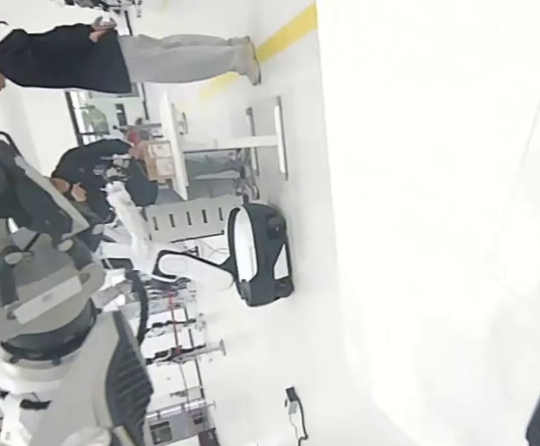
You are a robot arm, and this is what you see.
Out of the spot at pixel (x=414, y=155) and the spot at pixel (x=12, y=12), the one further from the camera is the spot at pixel (x=12, y=12).
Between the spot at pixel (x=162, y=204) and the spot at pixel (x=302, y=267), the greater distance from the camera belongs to the spot at pixel (x=162, y=204).
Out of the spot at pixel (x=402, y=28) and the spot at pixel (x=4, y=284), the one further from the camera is the spot at pixel (x=402, y=28).
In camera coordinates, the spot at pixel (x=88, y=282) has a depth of 31.4 centimeters.
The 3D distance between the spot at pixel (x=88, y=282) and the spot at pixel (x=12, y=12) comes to 691.5 centimeters.
